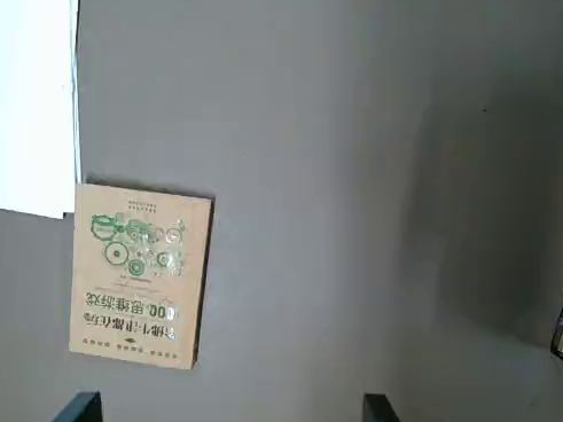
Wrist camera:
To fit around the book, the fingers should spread 17.1 centimeters.
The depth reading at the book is 56.7 centimeters.
